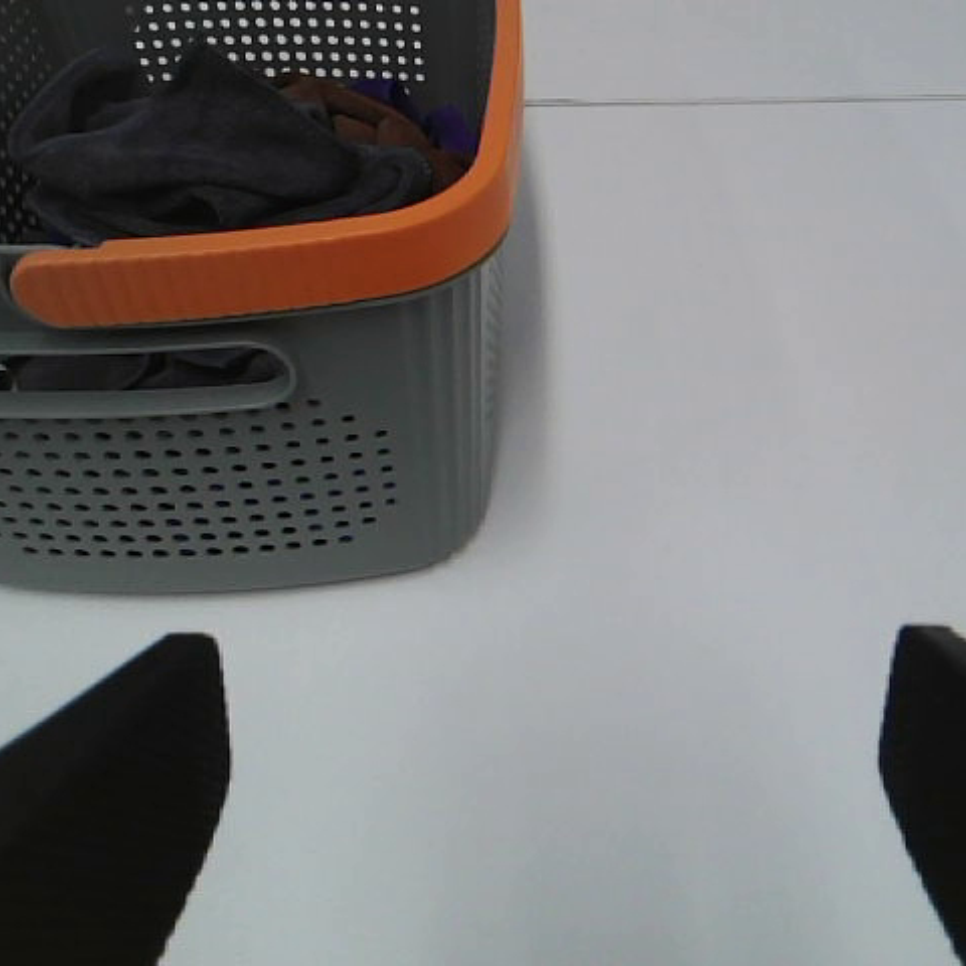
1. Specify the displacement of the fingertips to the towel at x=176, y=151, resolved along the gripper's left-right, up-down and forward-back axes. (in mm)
left by 163 mm, up by 34 mm, forward by 363 mm
